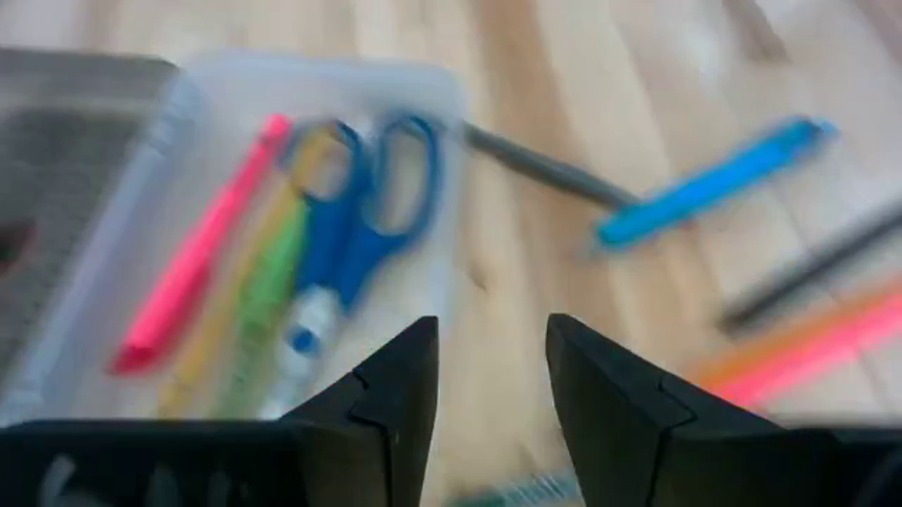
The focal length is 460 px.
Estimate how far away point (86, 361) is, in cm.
16.8
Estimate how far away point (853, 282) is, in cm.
19.3
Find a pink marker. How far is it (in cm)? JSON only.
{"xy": [171, 303], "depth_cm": 18.1}
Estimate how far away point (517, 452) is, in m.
0.169
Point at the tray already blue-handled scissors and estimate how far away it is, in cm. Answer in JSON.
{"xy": [348, 245], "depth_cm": 19.4}
